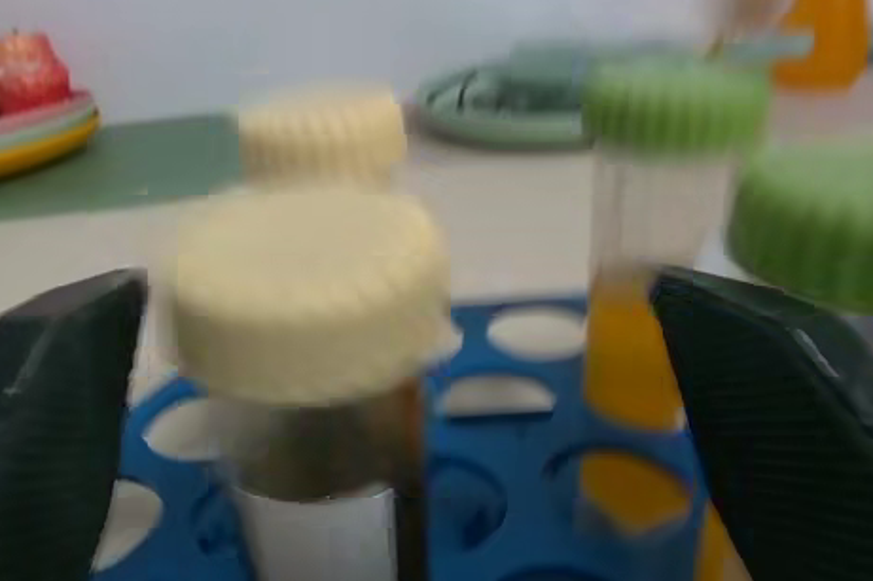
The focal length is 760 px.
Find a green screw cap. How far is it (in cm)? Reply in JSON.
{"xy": [667, 106], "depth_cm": 13.2}
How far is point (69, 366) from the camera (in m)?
0.07
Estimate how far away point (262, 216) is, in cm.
10.4
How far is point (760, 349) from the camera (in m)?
0.08
